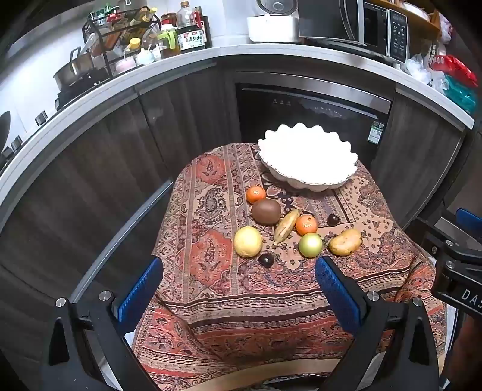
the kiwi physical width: 0.062m
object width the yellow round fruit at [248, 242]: 0.053m
